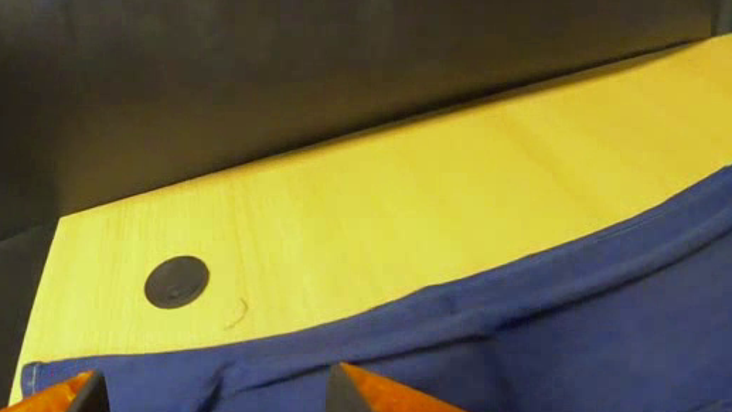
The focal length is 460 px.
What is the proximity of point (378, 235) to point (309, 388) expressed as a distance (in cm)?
14.6

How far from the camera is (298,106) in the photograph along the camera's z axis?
37.7 centimetres

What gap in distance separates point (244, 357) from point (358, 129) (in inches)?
10.25

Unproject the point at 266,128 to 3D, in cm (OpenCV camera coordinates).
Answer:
(-8.5, -7.7, 38.3)

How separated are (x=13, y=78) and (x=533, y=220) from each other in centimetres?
42.3

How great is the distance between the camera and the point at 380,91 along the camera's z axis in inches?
15.48

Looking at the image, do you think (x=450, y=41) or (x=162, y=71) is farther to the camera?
(x=450, y=41)

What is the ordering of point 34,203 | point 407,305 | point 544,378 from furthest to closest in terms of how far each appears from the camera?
point 34,203 → point 407,305 → point 544,378

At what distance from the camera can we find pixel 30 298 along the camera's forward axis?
1.340 ft

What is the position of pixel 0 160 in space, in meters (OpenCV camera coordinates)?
(-0.312, -0.045, 0.297)

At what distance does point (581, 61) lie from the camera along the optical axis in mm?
454

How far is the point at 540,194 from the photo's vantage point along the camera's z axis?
36.5cm

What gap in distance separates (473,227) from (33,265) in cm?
43.7

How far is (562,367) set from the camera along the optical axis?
23.5 centimetres

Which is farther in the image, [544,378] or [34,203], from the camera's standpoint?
[34,203]

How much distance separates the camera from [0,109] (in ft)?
0.869

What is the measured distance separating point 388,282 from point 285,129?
0.179 metres

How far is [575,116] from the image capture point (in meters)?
0.439

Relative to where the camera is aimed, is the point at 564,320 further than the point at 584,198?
No

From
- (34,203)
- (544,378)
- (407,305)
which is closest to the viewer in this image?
(544,378)

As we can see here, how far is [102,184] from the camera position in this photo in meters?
0.362

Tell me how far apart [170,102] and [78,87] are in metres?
0.077

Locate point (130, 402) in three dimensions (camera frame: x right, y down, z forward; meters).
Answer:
(-0.136, 0.144, 0.231)
